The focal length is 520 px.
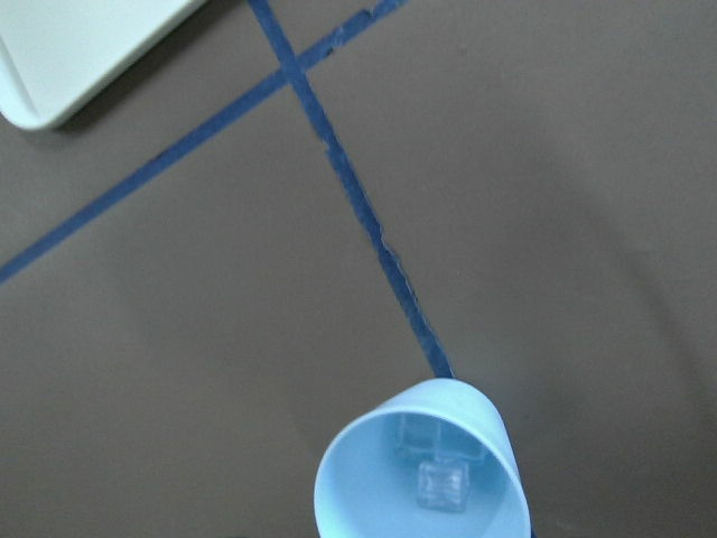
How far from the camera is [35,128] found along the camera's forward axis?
1.031 feet

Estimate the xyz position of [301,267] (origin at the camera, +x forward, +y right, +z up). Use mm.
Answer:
(279, -31, 0)

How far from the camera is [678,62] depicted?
0.735 feet

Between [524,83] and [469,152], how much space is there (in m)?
0.040

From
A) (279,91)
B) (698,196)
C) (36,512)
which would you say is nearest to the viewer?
(698,196)

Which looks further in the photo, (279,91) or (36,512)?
(36,512)

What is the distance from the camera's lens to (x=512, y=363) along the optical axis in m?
0.249

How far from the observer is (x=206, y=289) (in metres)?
0.297

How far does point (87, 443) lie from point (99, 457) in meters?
0.012

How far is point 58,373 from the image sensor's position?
33.1 cm

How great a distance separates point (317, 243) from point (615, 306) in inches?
5.81

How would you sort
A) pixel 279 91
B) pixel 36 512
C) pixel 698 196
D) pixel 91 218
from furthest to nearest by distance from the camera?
pixel 36 512
pixel 91 218
pixel 279 91
pixel 698 196

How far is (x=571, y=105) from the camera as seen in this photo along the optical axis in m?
0.237

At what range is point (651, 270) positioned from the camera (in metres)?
0.230

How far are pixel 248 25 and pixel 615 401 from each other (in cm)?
26.7

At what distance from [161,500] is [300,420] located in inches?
4.24

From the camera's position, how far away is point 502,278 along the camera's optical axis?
249mm

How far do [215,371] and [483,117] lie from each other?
200 mm

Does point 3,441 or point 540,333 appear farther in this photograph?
point 3,441

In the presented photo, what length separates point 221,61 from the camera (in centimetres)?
28.8

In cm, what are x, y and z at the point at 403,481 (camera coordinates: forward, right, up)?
(23.9, 2.0, -9.9)

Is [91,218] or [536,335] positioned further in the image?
[91,218]

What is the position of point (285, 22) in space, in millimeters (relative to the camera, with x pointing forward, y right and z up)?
(277, -40, 131)
